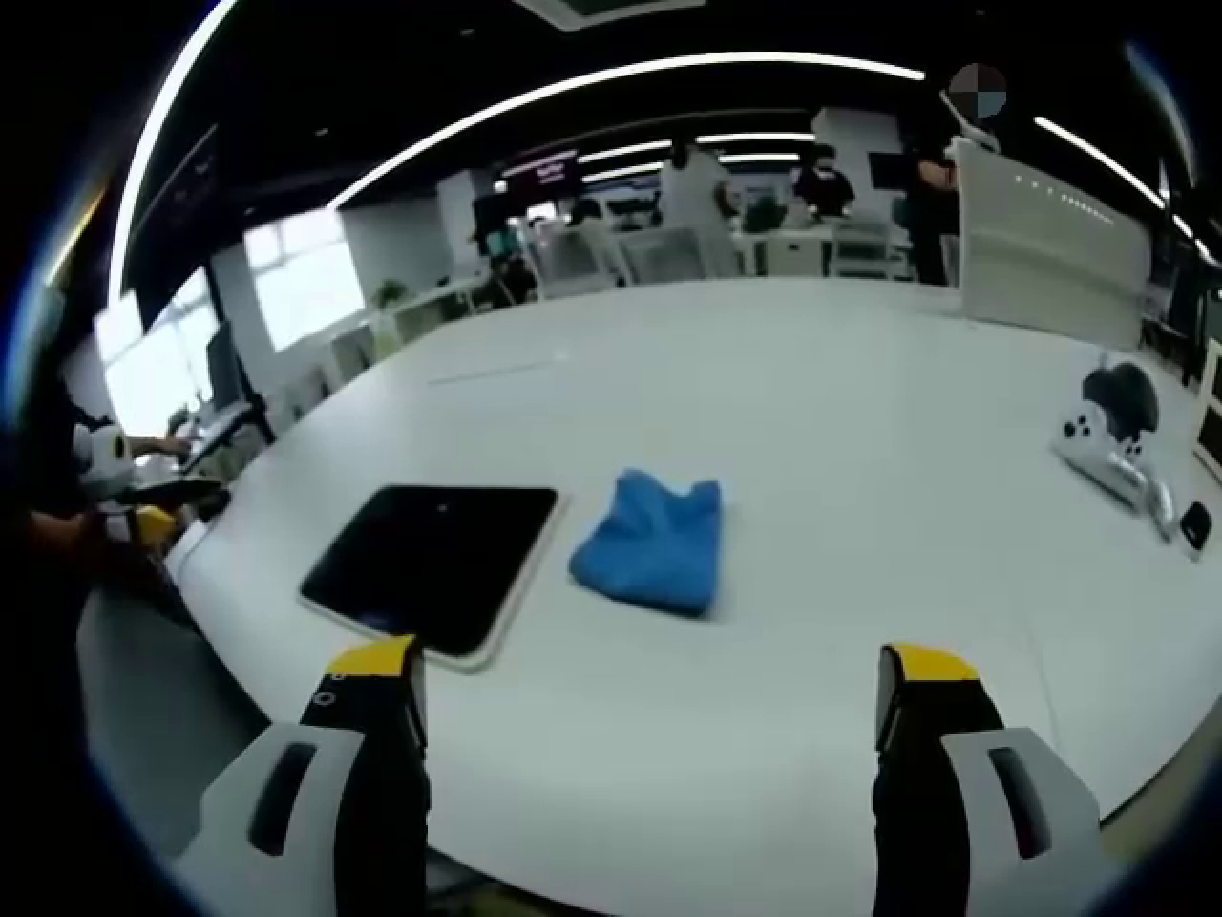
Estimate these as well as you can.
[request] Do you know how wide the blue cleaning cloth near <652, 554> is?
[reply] around 7.9 cm
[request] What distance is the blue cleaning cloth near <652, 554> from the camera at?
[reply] around 23.1 cm
